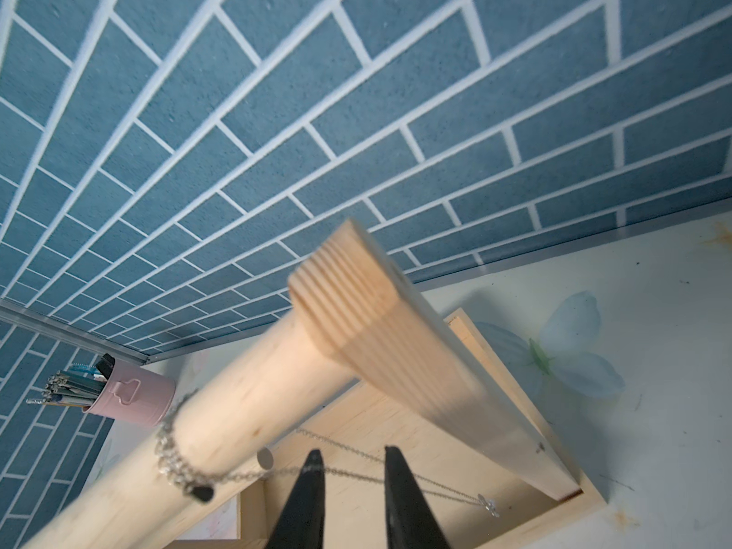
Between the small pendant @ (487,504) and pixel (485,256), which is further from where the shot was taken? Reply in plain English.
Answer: Pixel (485,256) lies farther out.
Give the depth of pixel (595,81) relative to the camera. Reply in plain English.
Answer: The depth is 214 millimeters.
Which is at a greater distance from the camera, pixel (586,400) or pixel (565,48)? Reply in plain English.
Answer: Pixel (586,400) is farther.
